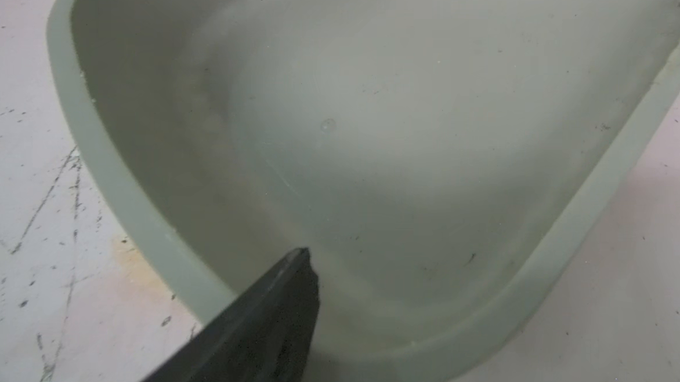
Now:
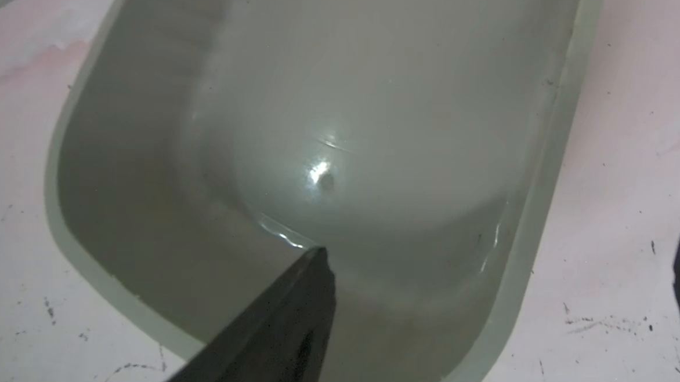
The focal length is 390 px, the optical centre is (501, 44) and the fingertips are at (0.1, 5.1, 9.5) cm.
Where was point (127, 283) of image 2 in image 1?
[101, 110]
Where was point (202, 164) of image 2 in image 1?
[209, 58]
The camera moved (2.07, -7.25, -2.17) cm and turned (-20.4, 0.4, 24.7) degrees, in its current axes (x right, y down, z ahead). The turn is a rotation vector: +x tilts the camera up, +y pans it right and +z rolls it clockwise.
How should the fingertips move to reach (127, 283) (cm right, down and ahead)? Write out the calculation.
In image 1: (101, 110)
Lens distortion: small
Without the rotation = (101, 110) rotated by (20.4, -0.4, -24.7) degrees = (155, 127)
Disparity in y = 127 - 283 = -156 px
Pixels from centre = 127 - 44 = 83 px
Depth = (focal length × move down - pixels from centre × move ahead) / disparity = (390 × (-7.25) - 83 × (-2.17)) / (-156) = (-2827.5 - (-180.11)) / (-156) = -2647.39 / (-156) = 17.0 cm
Right of the camera ≈ -16.4 cm
Down from the camera ≈ 9.8 cm
Offset = (right, down, depth) - fingertips = (-16.4, 9.8, 17.0) - (0.1, 5.1, 9.5) = (-16.5, 4.7, 7.5) cm
Would the fingertips close on that exact spot? no
